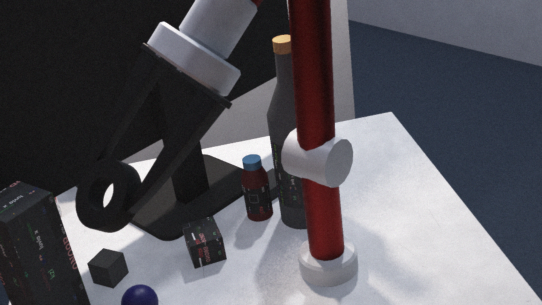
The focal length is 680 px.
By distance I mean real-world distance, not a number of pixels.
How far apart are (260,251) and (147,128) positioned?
0.868 ft

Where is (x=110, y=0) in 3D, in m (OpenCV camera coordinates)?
(-0.228, -0.216, 0.960)

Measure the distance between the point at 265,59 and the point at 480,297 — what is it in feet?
1.875

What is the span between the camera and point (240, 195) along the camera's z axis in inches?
45.33

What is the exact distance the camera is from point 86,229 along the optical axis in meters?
1.130

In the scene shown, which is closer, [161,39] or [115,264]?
[161,39]

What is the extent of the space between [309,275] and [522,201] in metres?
1.753

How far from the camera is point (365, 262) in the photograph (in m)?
0.968

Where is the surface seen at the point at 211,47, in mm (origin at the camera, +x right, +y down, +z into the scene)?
(-52, -91, 585)

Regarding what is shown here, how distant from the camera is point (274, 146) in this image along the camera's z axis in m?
0.998

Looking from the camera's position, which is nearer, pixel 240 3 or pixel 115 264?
pixel 240 3

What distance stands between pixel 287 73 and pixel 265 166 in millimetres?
320

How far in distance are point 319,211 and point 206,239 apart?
0.643ft

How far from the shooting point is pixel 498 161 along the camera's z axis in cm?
270.6

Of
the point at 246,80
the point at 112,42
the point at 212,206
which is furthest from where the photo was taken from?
the point at 246,80

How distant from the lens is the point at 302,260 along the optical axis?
3.078 feet

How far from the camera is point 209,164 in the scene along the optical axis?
4.090ft

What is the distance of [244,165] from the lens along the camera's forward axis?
1048 millimetres

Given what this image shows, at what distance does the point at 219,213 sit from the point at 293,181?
0.564ft

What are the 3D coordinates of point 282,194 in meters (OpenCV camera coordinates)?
(0.017, 0.065, 1.039)

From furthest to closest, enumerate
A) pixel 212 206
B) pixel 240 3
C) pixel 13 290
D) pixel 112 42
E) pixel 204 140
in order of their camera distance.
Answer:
pixel 204 140
pixel 212 206
pixel 112 42
pixel 13 290
pixel 240 3

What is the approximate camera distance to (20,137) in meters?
0.917
